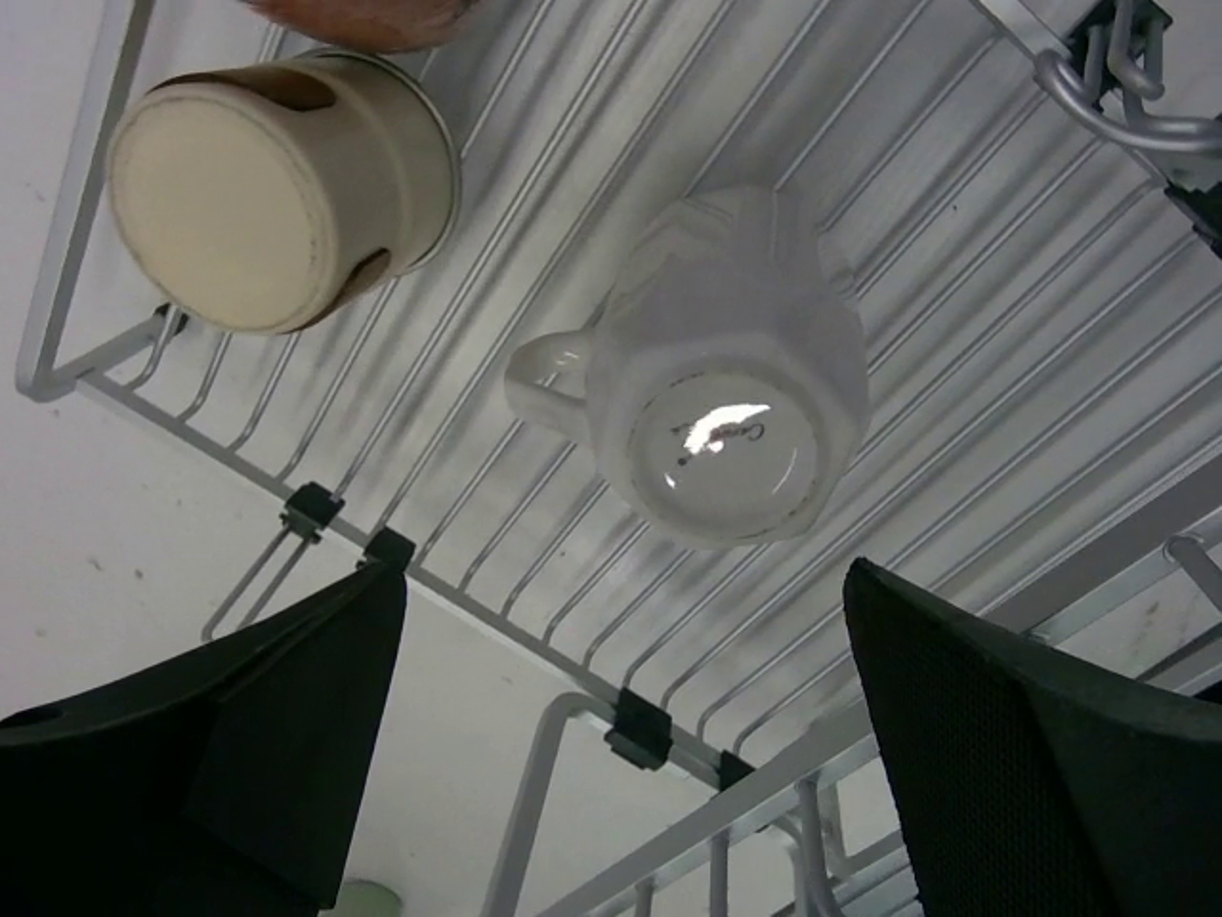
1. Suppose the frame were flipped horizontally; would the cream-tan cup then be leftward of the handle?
No.
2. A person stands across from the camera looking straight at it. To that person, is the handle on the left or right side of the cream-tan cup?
Left.
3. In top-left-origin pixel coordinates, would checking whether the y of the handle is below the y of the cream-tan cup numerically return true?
No.
